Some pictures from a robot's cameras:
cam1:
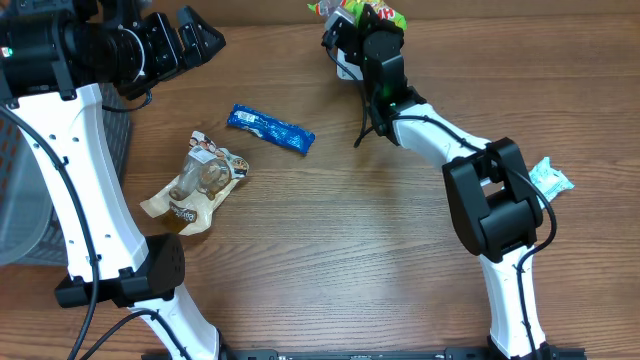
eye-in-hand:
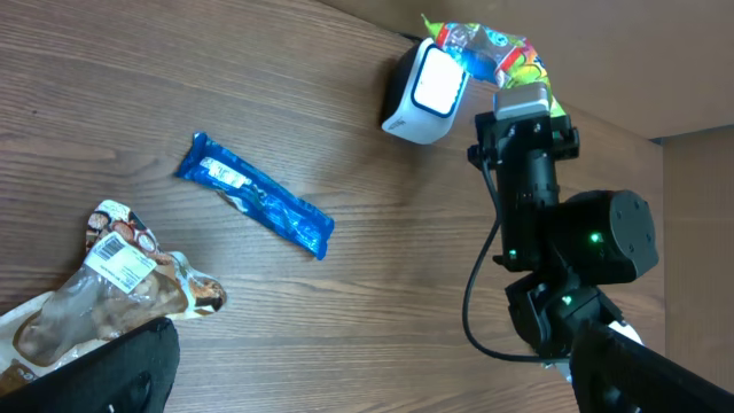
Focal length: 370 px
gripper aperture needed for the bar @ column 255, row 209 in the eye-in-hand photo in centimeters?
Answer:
5.1cm
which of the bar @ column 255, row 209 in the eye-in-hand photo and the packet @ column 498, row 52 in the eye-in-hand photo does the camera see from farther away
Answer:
the bar
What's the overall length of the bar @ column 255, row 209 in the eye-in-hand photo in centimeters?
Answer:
18.8cm
